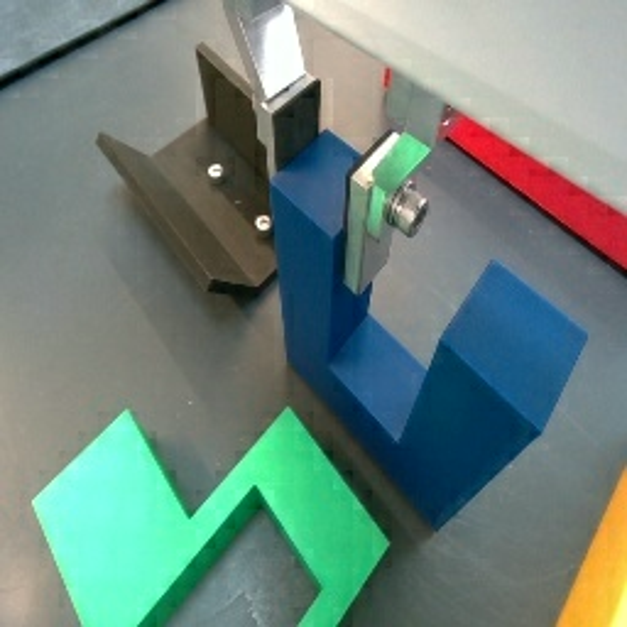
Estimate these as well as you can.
Q: Can you tell me whether the spot at pixel (123,385) or the spot at pixel (400,155) is closer to the camera?
A: spot at pixel (400,155)
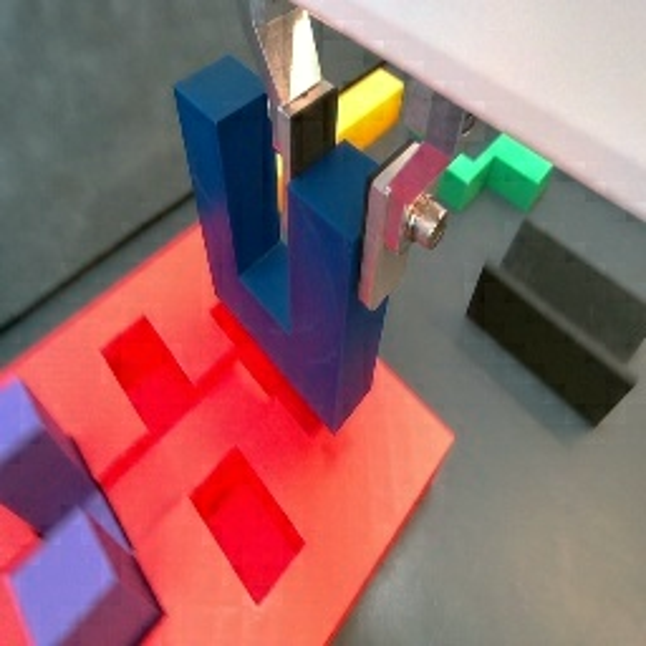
Q: Can you tell me whether the spot at pixel (316,87) or the spot at pixel (132,334) is closer to the camera?
A: spot at pixel (316,87)
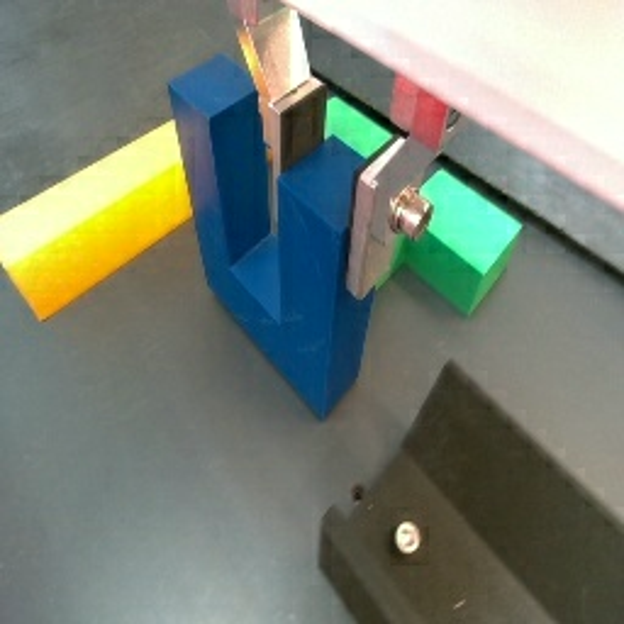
Q: Can you tell me whether the spot at pixel (364,91) or the spot at pixel (537,296) is closer to the camera?
A: spot at pixel (537,296)
